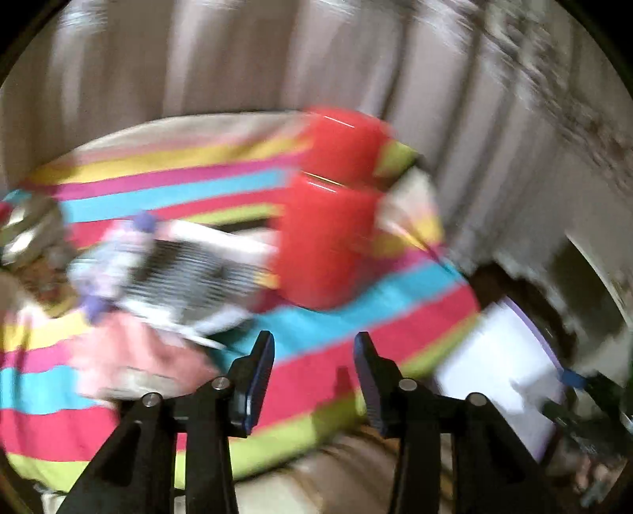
farther object (the red plush toy at (332, 229) | the white box at (503, 364)):
The white box
farther one between the striped cloth at (356, 316) and the point at (492, 224):
The point at (492, 224)
the point at (266, 348) depth (from camera):
10.4 cm
camera range to the point at (173, 99):
36.0 cm
